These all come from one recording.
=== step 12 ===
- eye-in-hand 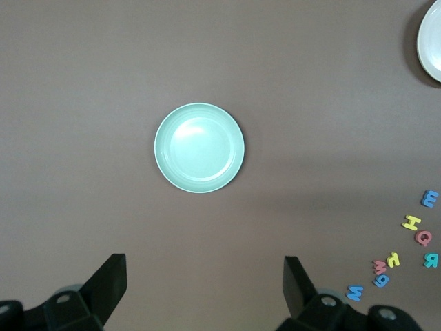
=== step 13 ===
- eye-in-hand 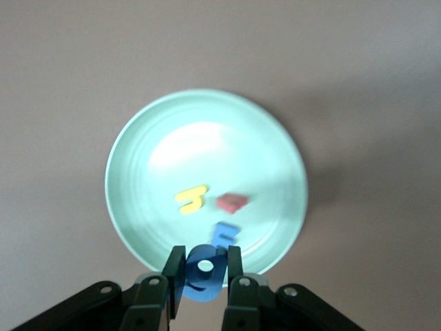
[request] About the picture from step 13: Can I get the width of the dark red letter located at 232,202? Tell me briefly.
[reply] Maybe 0.8in.
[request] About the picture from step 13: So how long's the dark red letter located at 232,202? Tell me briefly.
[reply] I make the dark red letter located at 232,202 about 1.1in.
